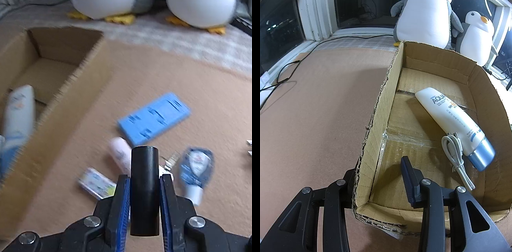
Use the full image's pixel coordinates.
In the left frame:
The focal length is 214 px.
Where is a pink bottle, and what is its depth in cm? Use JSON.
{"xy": [120, 150], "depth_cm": 20.2}
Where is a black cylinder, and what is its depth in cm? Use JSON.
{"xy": [144, 190], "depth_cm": 11.0}
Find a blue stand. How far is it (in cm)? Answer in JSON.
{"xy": [154, 119], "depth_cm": 23.4}
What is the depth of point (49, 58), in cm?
31.3
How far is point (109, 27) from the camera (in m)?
0.358
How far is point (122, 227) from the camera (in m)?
0.076
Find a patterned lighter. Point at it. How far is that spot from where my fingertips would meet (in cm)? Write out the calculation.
Where the fingertips would meet: at (146, 184), depth ≈ 12.9 cm
Patterned lighter: at (96, 183), depth ≈ 19.6 cm
Ahead = object depth - fingertip depth = 19.6 - 12.9 = 6.7 cm
Right of the fingertips ≈ -4.6 cm
Down from the fingertips ≈ 1.8 cm
Straight-line distance = √(ahead² + right² + down²) = √(6.7² + (-4.6)² + 1.8²) = 8.3 cm
